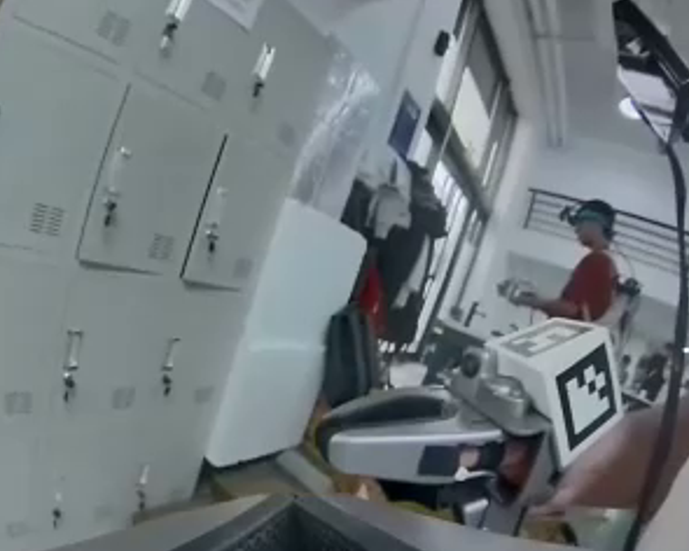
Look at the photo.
> What's the distance from my viewpoint to the spot at 286,143? Use centimetres.
It's about 111.1cm away.
> which is nearer, the spot at 279,206 or the spot at 454,535
The spot at 454,535 is nearer.
> How much farther into the scene does the spot at 440,178 lie than the spot at 370,370? Use centimetres.
Around 270.8cm, I think.
> Out of the spot at 188,475 and the spot at 435,45, which is closer in?
The spot at 188,475 is closer to the camera.
> The spot at 454,535 is how far from the spot at 370,370? Use centimetres.
Roughly 144.1cm.
